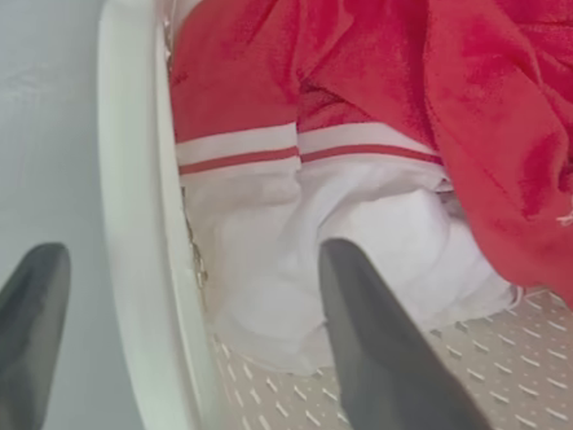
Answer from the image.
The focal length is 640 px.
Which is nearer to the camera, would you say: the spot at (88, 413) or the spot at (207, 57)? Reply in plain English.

In the comparison between the spot at (88, 413) and the spot at (207, 57), the closer to the camera is the spot at (207, 57).

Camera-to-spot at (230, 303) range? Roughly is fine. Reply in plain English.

In this image, the depth of the spot at (230, 303) is roughly 26 cm.

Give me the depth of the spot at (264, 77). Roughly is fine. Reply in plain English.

Seen from the camera, the spot at (264, 77) lies at a depth of 26 cm.

